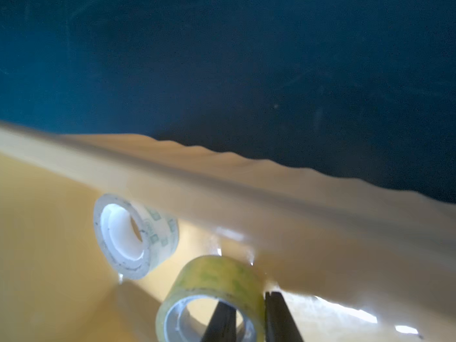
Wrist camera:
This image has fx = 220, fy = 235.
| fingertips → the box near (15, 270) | 11cm |
